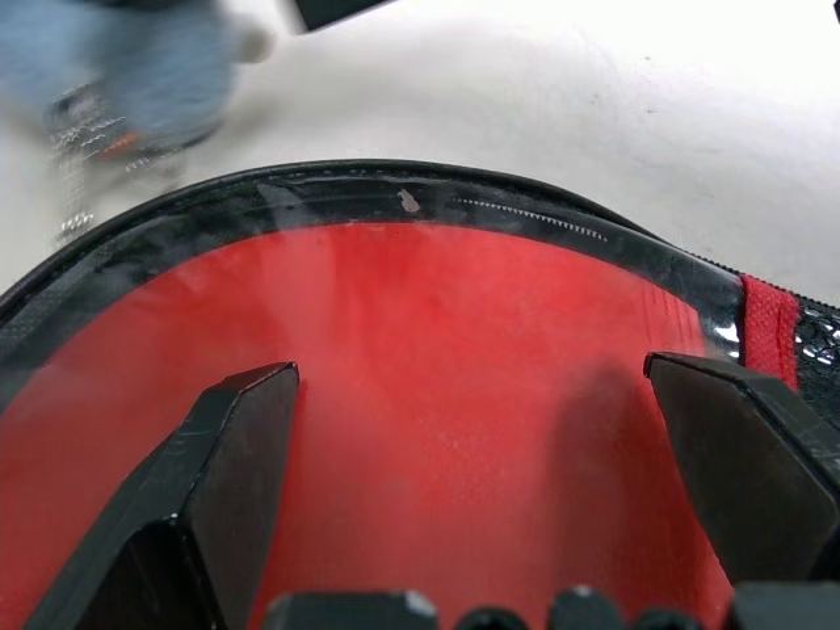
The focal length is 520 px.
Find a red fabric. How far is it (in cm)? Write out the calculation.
Position in the image: (771, 318)
Endpoints: (745, 333), (792, 331)
Size in pixels = sqrt((792 - 745)**2 + (333 - 331)**2) = 47 px
Actual size ~ 1.1 cm
Depth = focal length * actual size / size in pixels = 520 * 1.1 / 47 = 12.2 cm
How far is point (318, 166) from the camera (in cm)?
13.3
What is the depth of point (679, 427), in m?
0.090
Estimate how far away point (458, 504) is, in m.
0.100
